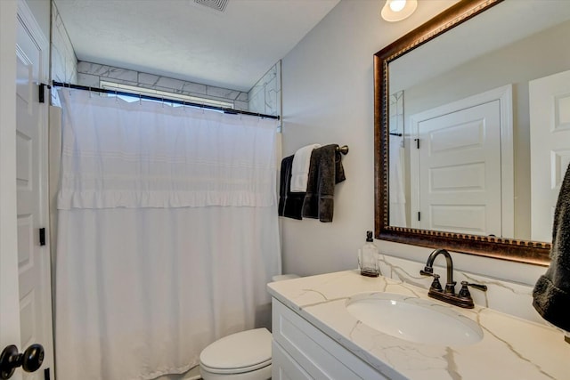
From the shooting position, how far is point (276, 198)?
2.15m

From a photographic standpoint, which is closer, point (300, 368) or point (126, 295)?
point (300, 368)

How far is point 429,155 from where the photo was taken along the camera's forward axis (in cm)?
110

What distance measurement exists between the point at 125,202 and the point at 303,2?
5.50 feet

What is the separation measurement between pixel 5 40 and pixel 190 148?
52.7 inches

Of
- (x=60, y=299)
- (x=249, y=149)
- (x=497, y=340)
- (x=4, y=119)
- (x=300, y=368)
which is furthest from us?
(x=249, y=149)

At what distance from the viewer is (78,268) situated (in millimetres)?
1545

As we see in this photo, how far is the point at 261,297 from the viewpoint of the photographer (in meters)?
2.06

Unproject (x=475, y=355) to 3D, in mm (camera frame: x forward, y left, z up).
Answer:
(601, -439, -383)

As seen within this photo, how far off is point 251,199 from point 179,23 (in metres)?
1.33

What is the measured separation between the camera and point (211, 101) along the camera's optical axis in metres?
2.84

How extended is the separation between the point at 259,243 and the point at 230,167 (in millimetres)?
639

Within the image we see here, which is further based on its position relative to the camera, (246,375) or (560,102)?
(246,375)

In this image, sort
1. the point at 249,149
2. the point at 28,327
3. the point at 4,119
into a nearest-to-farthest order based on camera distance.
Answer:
the point at 4,119 < the point at 28,327 < the point at 249,149

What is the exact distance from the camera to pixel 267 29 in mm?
1862

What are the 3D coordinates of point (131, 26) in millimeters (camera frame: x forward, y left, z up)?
(1811, 1069, 1140)

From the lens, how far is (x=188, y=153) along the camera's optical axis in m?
1.85

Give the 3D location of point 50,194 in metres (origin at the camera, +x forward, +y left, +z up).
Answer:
(1.49, 1.35, -0.03)

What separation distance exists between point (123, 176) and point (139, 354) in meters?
1.15

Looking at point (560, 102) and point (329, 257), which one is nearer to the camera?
point (560, 102)

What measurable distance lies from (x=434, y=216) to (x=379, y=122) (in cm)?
52

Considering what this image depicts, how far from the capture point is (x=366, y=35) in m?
1.40

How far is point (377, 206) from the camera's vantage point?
130 cm
